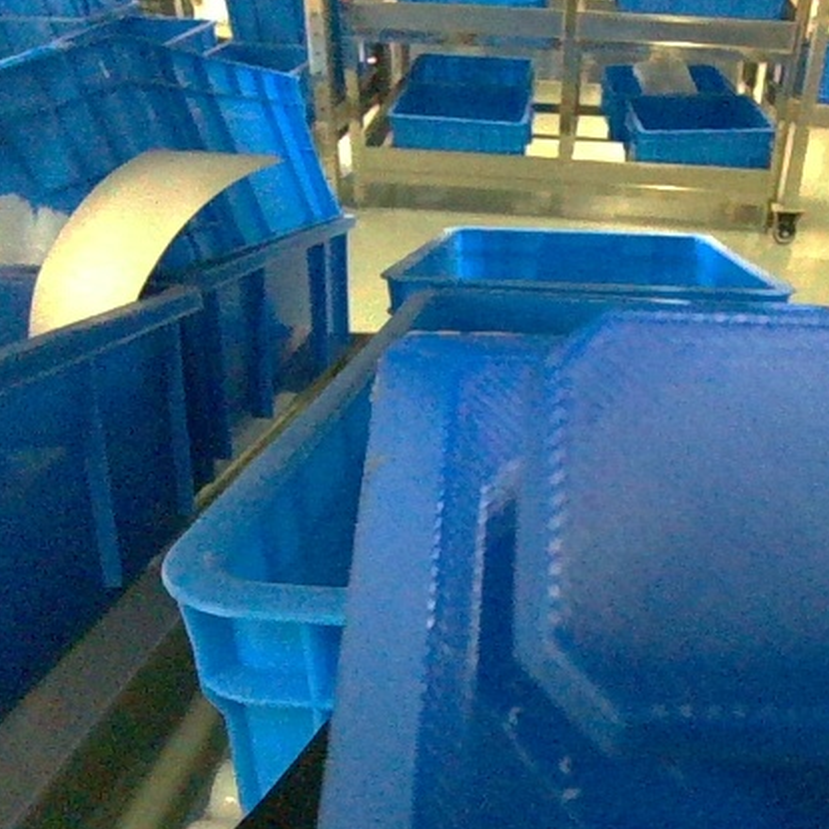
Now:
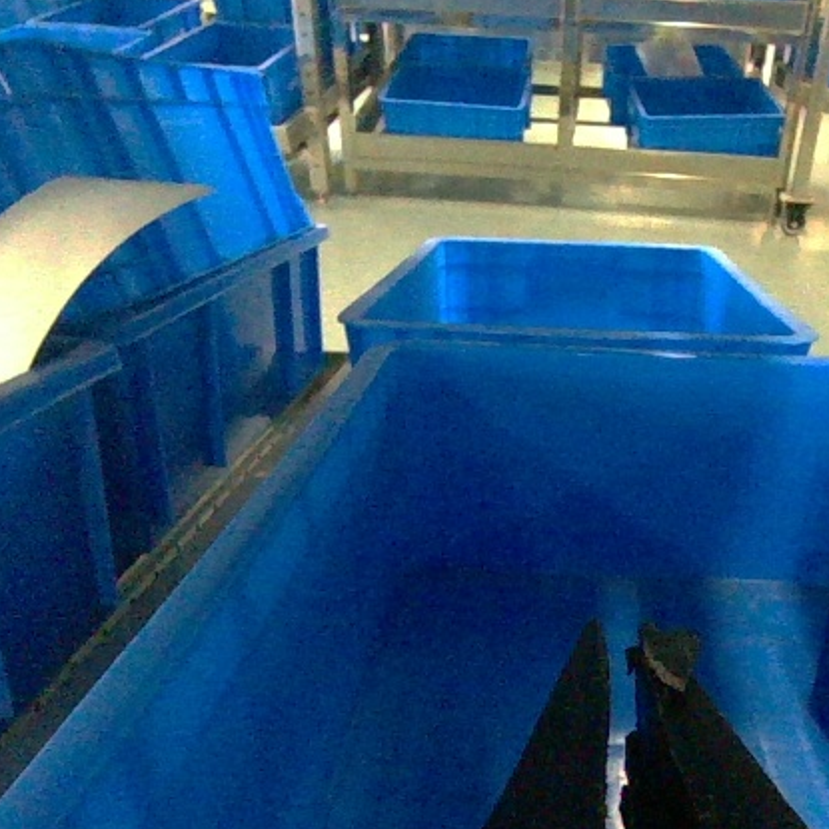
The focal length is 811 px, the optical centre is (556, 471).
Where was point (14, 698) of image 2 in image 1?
[123, 568]
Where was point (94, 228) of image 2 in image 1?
[185, 187]
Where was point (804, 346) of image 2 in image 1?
[783, 297]
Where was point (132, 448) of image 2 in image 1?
[203, 385]
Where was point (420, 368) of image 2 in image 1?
[454, 312]
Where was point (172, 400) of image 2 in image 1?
[232, 351]
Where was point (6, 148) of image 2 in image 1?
[105, 126]
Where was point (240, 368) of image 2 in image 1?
[280, 341]
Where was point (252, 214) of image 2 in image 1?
[293, 199]
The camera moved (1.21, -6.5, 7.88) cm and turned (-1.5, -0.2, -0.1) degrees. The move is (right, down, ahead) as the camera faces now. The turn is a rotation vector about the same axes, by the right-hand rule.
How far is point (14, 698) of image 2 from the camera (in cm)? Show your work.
Same point in image 1: (123, 568)
Lens distortion: small
Corrected for the turn = (123, 568) rotated by (1.5, 0.2, 0.1) degrees = (128, 546)
Parallax in y = 546 - 698 = -152 px
Pixels from centre = 546 - 471 = 75 px
Depth = (focal length · move down - pixels from centre · move ahead) / parallax = (811 · (-6.5) - 75 · 7.88) / (-152) = (-5271.5 - 591) / (-152) = -5862.5 / (-152) = 38.6 cm
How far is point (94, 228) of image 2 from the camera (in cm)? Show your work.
Same point in image 1: (185, 187)
Lens distortion: small
Corrected for the turn = (185, 187) rotated by (1.5, 0.2, 0.1) degrees = (185, 163)
Parallax in x = 185 - 94 = 91 px
Pixels from centre = 185 - 556 = -371 px
Depth = (focal length · move right - pixels from centre · move ahead) / parallax = (811 · 1.21 - (-371) · 7.88) / 91 = (981.31 - (-2923.48)) / 91 = 3904.79 / 91 = 42.9 cm
